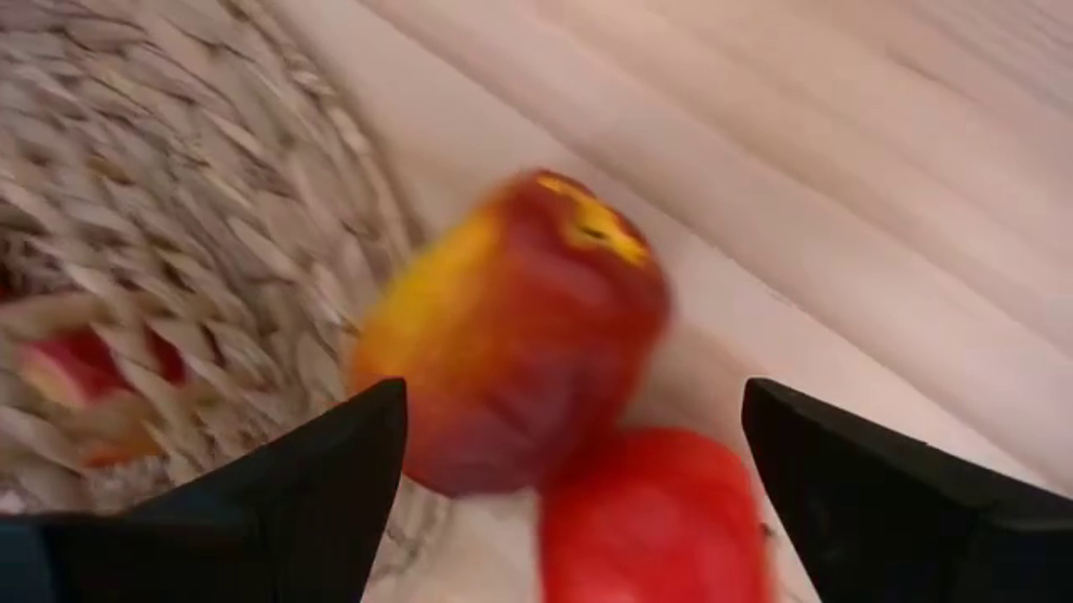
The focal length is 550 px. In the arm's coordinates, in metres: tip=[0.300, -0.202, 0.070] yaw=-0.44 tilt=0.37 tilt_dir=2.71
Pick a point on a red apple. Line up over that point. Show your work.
Red apple: pixel (659, 523)
Spot straight below the gripper: (608, 356)
Gap right in the image ≈ 0.015 m
Gap up in the image ≈ -0.045 m
Image right, in the arm's axes = (cos(yaw), sin(yaw)) = (cos(-0.44), sin(-0.44)) = (0.905, -0.426)
Image up, in the arm's axes = (-sin(yaw), cos(yaw)) = (0.426, 0.905)
Move = gap right × image right + gap up × image up = 0.015 × (0.905, -0.426) + (-0.045) × (0.426, 0.905) = (-0.006, -0.047) m
New position = tip + move = (0.300, -0.202) + (-0.006, -0.047) = (0.294, -0.249) m
Length of the move = √((-0.006)² + (-0.047)²) = 0.047 m
Already lined up (within 0.02 m)? 0.047 ≥ 0.02, so no
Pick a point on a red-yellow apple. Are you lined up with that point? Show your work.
Red-yellow apple: pixel (502, 335)
Spot straight below the gripper: (608, 356)
Gap right in the image ≈ -0.023 m
Gap up in the image ≈ 0.006 m
Image right, in the arm's axes = (cos(yaw), sin(yaw)) = (cos(-0.44), sin(-0.44)) = (0.905, -0.426)
Image up, in the arm's axes = (-sin(yaw), cos(yaw)) = (0.426, 0.905)
Move = gap right × image right + gap up × image up = -0.023 × (0.905, -0.426) + 0.006 × (0.426, 0.905) = (-0.018, 0.015) m
New position = tip + move = (0.300, -0.202) + (-0.018, 0.015) = (0.282, -0.187) m
Length of the move = √((-0.018)² + 0.015²) = 0.023 m
Lined up (within 0.02 m)? 0.023 ≥ 0.02, so no
